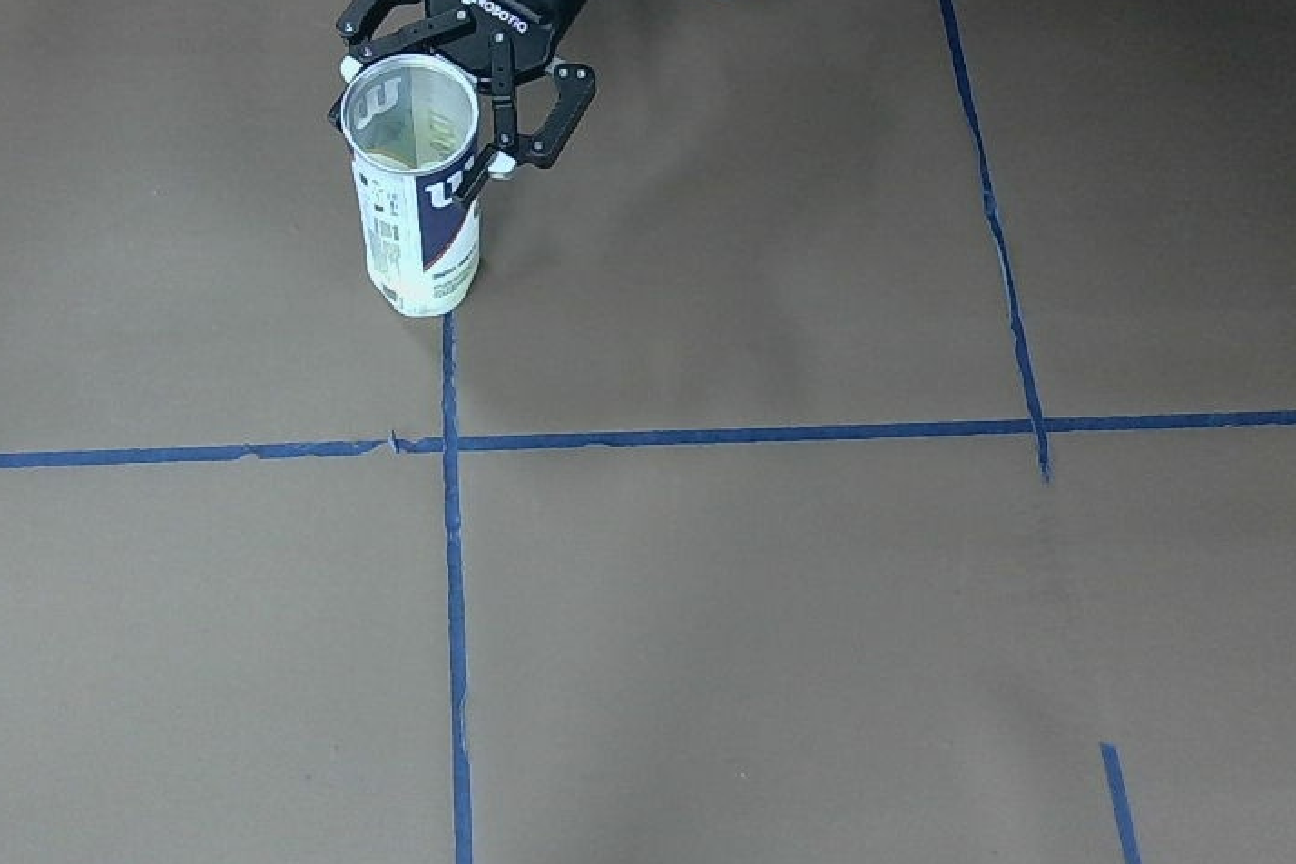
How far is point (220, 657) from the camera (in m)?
0.773
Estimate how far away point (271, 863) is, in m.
0.726
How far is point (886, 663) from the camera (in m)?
0.788
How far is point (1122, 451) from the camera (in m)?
0.851
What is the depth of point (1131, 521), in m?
0.835
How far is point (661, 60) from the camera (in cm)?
96.6
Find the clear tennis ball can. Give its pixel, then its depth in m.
(411, 120), 0.764 m
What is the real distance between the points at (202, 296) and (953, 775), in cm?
57.6
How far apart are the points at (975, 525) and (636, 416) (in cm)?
23.3
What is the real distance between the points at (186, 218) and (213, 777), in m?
0.375
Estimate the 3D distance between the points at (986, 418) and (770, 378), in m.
0.149
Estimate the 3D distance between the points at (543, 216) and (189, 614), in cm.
36.0
